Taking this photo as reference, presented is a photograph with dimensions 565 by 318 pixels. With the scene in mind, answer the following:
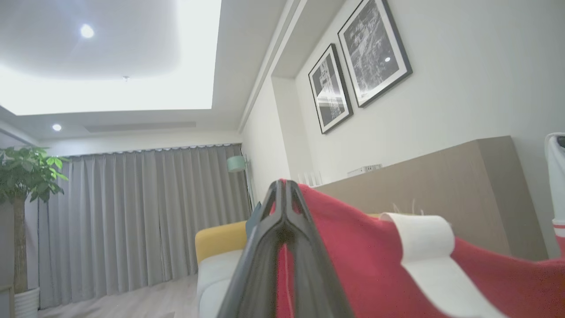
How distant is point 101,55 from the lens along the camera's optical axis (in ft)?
6.538

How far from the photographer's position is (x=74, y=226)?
2.942 meters

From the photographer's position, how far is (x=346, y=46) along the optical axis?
1560 mm

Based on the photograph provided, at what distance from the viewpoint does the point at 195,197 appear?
3.621 metres

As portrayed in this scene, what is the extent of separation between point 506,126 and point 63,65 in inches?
132.20

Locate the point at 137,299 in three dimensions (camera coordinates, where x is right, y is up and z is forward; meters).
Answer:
(-1.762, -1.591, 2.527)

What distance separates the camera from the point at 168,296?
2.459 meters

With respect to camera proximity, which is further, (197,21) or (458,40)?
(197,21)

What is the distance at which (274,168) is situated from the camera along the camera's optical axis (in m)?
2.536

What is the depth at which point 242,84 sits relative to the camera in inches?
108.24

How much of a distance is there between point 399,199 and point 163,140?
3.672 metres

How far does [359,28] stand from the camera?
1434 mm

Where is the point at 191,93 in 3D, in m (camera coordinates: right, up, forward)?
(-1.187, 0.976, 2.802)

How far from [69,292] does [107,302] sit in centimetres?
75.5

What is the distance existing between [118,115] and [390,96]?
11.087 feet

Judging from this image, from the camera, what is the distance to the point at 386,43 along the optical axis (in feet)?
4.098

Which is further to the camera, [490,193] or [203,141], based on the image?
[203,141]

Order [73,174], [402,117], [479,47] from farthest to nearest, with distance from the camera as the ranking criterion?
[73,174], [402,117], [479,47]

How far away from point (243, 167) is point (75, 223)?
8.256 ft

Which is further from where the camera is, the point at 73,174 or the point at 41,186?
the point at 73,174

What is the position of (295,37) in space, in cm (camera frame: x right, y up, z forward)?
(11.2, 113.9, 186.1)

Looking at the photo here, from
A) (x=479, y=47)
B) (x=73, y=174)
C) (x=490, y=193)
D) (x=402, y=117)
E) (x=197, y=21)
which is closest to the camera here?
(x=490, y=193)

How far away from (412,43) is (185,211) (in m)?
3.576
